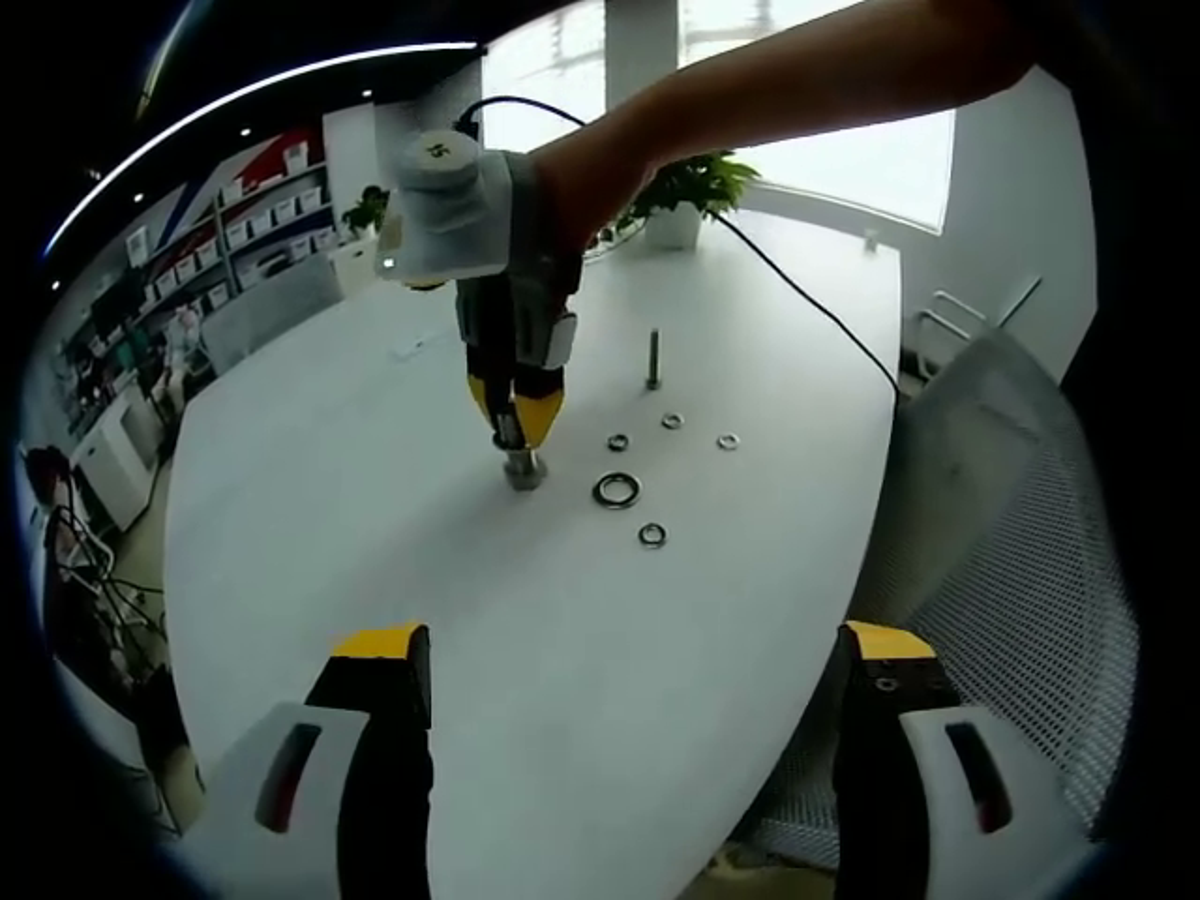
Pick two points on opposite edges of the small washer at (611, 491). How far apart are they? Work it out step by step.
Physical size: about 3.4 cm
Edges: (593, 491), (640, 491)
Apparent size = 640 - 593 = 47 px
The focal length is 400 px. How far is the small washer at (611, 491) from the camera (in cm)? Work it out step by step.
Depth = focal length * physical size / apparent size = 400 * 3.4 / 47 = 28.9 cm
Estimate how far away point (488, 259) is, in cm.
15.4
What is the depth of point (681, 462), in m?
0.308
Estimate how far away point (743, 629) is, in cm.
20.4
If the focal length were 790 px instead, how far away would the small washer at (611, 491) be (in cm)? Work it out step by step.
Depth = focal length * physical size / apparent size = 790 * 3.4 / 47 = 57.1 cm
